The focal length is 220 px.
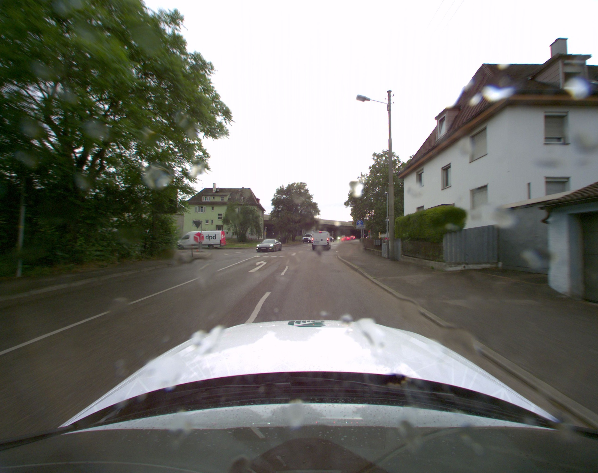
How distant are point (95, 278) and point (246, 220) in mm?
31742

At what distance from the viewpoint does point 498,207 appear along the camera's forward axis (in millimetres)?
8380

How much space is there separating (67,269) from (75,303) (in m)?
4.29

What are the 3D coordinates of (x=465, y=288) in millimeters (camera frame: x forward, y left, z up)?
(6181, -4485, -1451)

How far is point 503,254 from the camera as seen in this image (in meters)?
8.28

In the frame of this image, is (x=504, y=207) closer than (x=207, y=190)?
Yes

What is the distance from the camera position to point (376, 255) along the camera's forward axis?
1635 cm

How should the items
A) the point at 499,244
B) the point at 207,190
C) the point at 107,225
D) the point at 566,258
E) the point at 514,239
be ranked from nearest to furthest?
1. the point at 566,258
2. the point at 514,239
3. the point at 499,244
4. the point at 107,225
5. the point at 207,190

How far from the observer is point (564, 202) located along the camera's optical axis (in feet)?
17.4

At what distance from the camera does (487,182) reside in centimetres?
1079

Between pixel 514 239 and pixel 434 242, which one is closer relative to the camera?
pixel 514 239

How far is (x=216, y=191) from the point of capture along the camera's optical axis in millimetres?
52175

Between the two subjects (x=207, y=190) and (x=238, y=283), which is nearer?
(x=238, y=283)

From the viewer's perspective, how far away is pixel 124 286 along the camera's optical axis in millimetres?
7611

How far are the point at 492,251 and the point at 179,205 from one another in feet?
54.2

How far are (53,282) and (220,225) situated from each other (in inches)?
1674

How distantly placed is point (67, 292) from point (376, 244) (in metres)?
16.2

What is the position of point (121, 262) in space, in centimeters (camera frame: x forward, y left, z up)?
(1126, 912, -136)

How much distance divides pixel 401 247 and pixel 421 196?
6.81 m

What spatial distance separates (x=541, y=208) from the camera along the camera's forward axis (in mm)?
5768

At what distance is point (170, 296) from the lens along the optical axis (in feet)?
20.3

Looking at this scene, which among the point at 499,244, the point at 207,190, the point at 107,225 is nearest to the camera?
the point at 499,244

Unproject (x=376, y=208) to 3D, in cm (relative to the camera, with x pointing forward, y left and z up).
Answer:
(3657, -1202, 429)
